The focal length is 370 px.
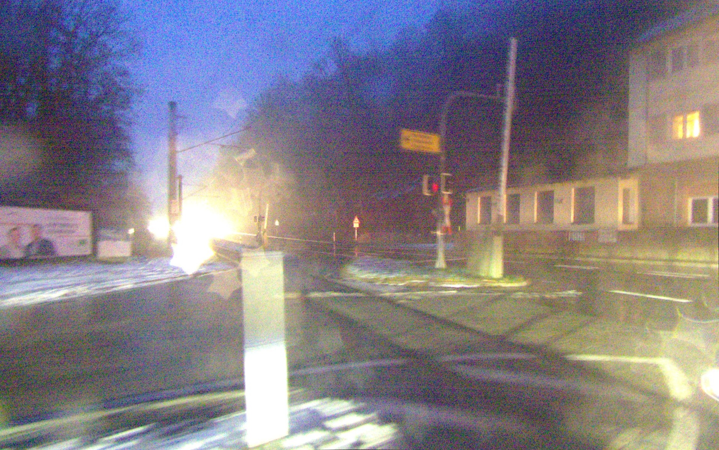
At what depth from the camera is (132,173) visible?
182ft

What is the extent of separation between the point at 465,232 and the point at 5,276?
74.7ft

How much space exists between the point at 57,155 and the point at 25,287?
15.9 meters

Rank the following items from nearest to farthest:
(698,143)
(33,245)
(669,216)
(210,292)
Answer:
(210,292)
(33,245)
(698,143)
(669,216)

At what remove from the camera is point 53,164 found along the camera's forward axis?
18.4m

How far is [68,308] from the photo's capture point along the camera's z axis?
13.8m

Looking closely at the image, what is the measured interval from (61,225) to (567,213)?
76.8 ft

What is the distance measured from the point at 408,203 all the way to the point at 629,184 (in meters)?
27.9

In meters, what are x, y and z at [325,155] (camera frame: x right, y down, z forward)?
(-4.36, -8.14, 43.52)

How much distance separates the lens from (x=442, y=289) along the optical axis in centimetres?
861

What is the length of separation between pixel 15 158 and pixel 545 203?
26.1 m

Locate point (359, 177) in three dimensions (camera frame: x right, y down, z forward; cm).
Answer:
(-37, -593, 4521)

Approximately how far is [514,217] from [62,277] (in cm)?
2258

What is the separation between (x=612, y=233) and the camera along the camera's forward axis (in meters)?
17.1

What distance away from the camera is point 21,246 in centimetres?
1236

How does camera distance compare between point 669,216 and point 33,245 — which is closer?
point 33,245

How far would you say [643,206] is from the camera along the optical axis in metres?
18.4

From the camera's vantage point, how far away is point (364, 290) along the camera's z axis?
8.64m

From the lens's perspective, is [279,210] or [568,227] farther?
[279,210]

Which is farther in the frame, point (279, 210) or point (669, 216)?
point (279, 210)

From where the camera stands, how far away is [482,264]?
10.4 m

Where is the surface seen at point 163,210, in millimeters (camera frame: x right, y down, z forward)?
(-9484, -789, 17590)

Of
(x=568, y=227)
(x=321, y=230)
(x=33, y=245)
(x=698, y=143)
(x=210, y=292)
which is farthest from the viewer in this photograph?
(x=321, y=230)
